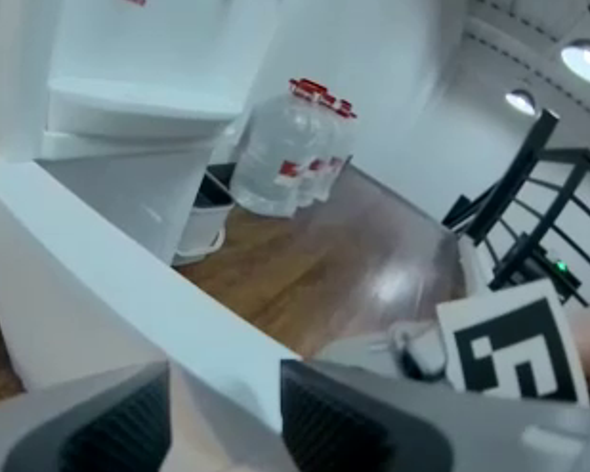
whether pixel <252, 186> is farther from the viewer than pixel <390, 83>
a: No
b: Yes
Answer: a: No
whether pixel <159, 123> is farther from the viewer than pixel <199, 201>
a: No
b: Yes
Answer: a: No
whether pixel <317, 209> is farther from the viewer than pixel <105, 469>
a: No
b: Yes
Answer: b: Yes
